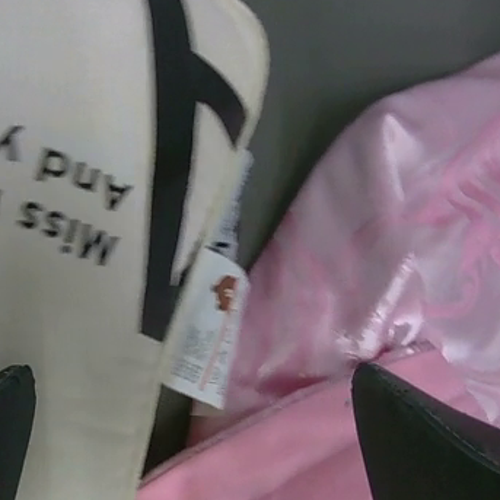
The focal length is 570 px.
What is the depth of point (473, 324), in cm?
31.1
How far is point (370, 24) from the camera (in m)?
0.293
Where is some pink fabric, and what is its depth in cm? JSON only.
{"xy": [461, 247], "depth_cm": 29.9}
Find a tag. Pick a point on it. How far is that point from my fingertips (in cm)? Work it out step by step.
Where the fingertips would meet: at (191, 379), depth ≈ 14.9 cm
Tag: at (198, 376), depth ≈ 19.8 cm
Forward = object depth - fingertip depth = 19.8 - 14.9 = 4.9 cm
Right of the fingertips ≈ 0.3 cm
Down from the fingertips ≈ 0.6 cm
Total distance = sqrt(forward^2 + right^2 + down^2) = sqrt(4.9^2 + 0.3^2 + 0.6^2) = 4.9 cm
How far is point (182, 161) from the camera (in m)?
0.177
